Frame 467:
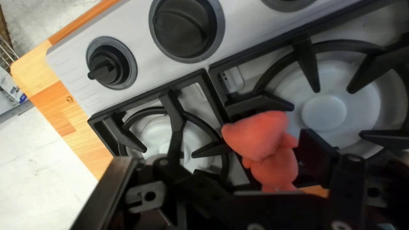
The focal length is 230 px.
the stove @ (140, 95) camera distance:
21.7 cm
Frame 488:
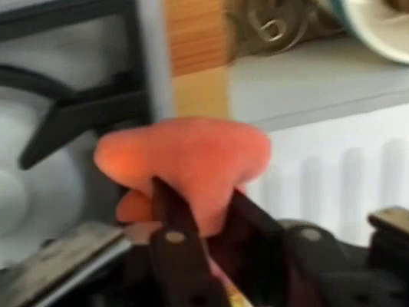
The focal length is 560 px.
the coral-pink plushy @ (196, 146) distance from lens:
15.6 cm
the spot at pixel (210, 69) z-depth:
22.7 cm
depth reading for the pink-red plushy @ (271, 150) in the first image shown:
17.5 cm
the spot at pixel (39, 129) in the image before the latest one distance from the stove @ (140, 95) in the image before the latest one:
113.6 cm
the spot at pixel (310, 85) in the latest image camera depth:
29.1 cm
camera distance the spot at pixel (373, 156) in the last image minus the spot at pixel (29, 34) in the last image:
7.8 cm
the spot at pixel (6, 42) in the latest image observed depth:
18.5 cm
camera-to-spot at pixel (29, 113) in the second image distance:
19.5 cm
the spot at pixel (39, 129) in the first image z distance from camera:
109.9 cm
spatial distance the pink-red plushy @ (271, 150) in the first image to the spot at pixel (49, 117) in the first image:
27.5 cm
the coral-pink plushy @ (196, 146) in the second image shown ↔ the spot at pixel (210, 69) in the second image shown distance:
7.8 cm
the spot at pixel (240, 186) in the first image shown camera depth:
24.4 cm
